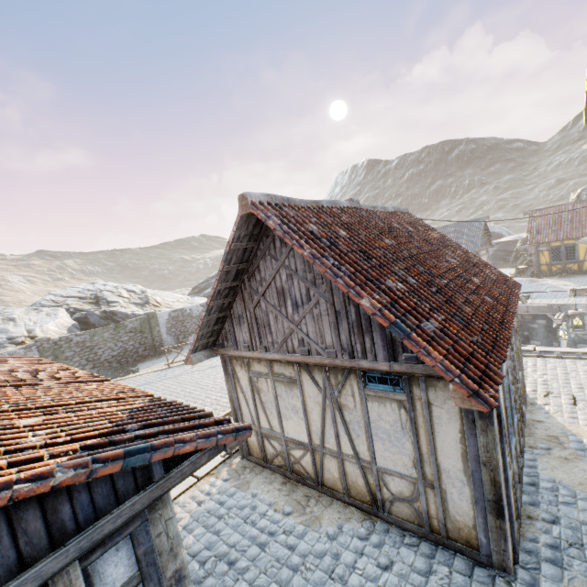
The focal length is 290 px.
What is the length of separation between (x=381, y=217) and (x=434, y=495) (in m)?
6.08

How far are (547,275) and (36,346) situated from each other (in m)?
37.5

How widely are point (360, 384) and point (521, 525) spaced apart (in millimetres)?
3384

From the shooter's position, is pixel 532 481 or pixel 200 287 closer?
pixel 532 481

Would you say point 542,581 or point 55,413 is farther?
point 542,581

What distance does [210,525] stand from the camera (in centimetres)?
587

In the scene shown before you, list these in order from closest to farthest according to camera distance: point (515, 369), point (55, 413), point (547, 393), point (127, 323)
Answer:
1. point (55, 413)
2. point (515, 369)
3. point (547, 393)
4. point (127, 323)

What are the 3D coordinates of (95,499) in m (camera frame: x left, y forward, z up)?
(1.54, 2.28, -1.60)

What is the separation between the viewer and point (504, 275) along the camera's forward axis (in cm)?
894

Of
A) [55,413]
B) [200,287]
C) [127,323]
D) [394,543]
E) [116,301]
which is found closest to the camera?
[55,413]

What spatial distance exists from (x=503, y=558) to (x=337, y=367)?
3.43 metres

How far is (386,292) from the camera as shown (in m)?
4.16

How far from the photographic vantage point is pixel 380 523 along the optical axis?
17.3 ft

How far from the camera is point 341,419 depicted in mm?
5477

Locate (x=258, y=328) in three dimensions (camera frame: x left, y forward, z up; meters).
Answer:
(0.74, 6.11, -0.74)

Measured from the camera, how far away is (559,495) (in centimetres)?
517

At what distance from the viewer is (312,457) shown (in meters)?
6.14

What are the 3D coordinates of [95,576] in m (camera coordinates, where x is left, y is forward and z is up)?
(1.54, 2.29, -2.21)

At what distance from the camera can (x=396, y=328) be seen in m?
3.54

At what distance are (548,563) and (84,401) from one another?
7.01m

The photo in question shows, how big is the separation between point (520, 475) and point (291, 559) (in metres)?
4.50

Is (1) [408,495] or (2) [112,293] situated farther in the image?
(2) [112,293]

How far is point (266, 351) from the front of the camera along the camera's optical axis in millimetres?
6055
